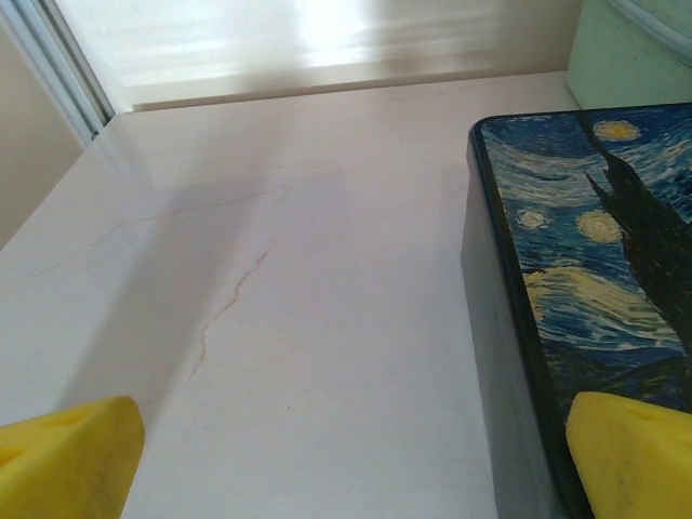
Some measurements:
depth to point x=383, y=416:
0.191 m
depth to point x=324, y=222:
0.290 m
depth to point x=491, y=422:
0.171 m
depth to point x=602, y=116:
0.177 m
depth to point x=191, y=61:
0.453 m
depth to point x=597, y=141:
0.167 m
